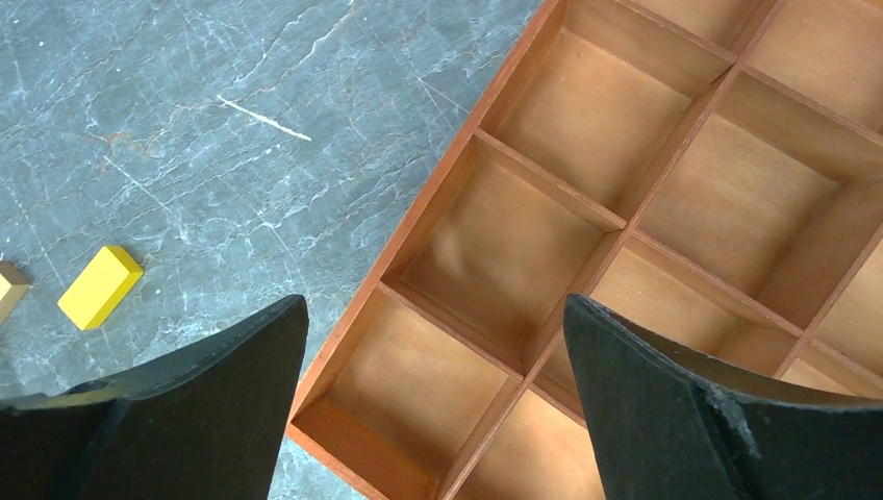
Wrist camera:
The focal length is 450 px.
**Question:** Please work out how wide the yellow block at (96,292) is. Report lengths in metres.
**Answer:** The real width of the yellow block at (96,292) is roughly 0.028 metres.

